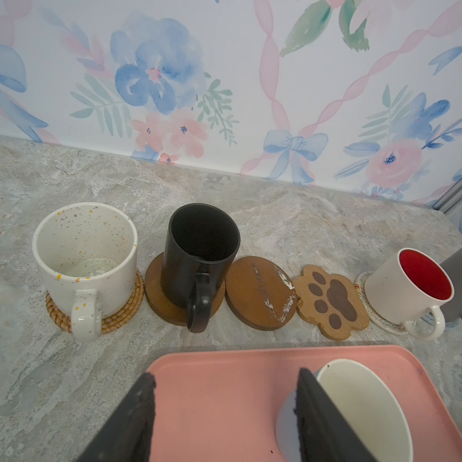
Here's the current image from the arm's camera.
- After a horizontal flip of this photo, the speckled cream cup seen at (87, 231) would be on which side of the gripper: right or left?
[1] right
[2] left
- [1]
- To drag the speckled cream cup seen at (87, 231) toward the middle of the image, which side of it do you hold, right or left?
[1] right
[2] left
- [1]
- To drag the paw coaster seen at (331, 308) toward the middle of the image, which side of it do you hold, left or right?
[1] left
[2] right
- [1]
